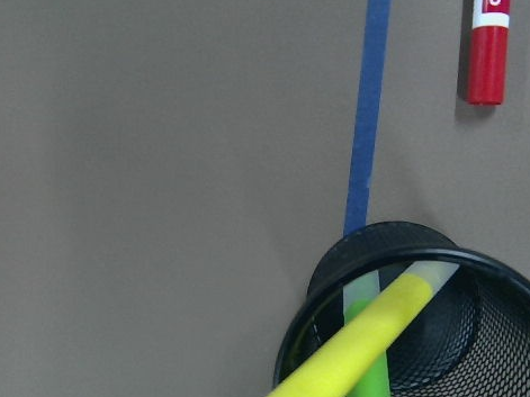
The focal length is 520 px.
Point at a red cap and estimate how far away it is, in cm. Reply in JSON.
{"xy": [488, 44], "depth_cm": 21.6}
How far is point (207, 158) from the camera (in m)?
0.237
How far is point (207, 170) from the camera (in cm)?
23.8
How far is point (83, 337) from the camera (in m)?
0.251
